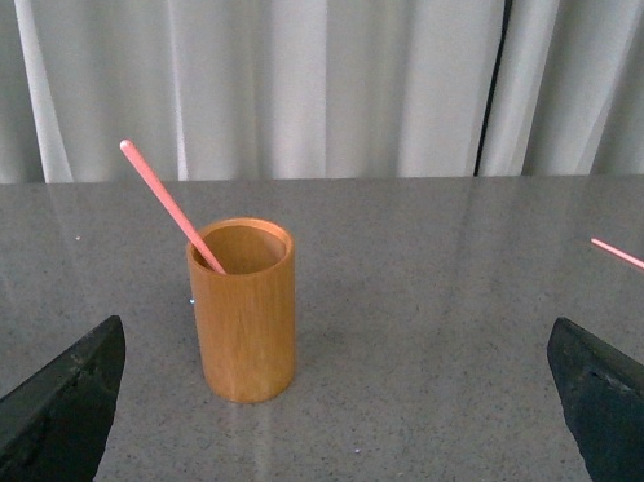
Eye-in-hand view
would 30 centimetres of forward travel leave the gripper short of the thin pink-red stick at <194, 234>
Answer in JSON.
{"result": false}
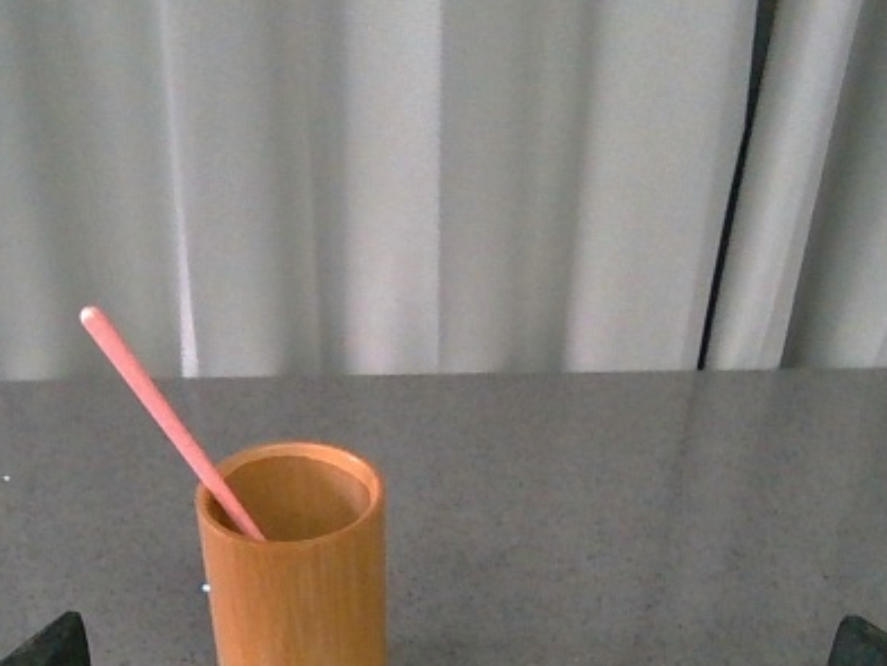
would 10 centimetres of forward travel leave the gripper short of the thin pink-red stick at <93, 319>
Answer in JSON.
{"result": true}
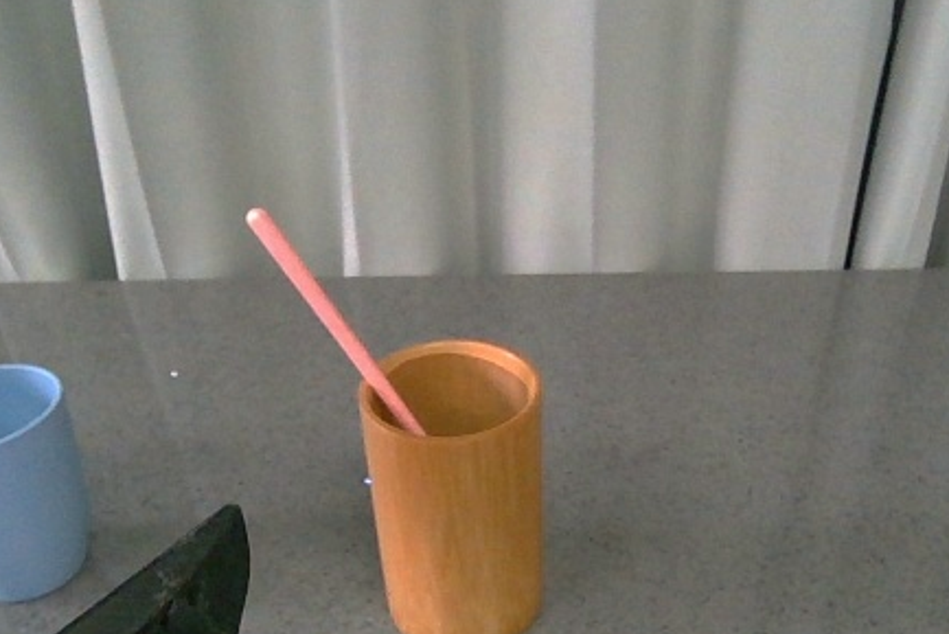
would 10 centimetres of forward travel leave the gripper short of the blue cup at <20, 461>
Answer in JSON.
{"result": true}
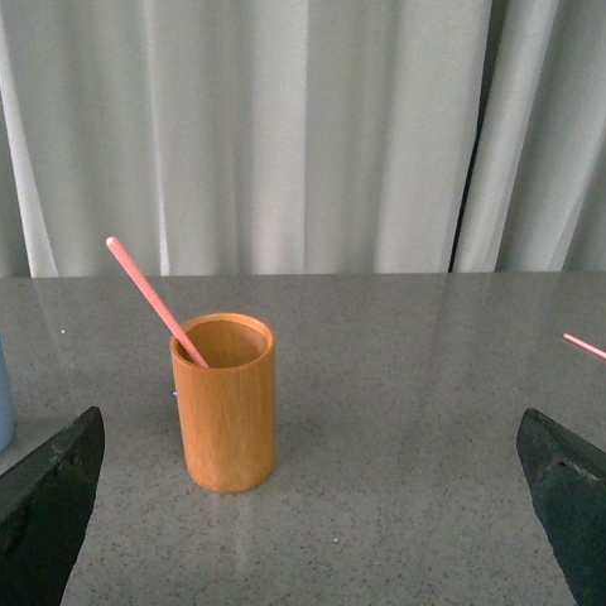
would 10 centimetres of forward travel leave the gripper short of the thin pink-red stick at <112, 243>
Answer in JSON.
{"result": true}
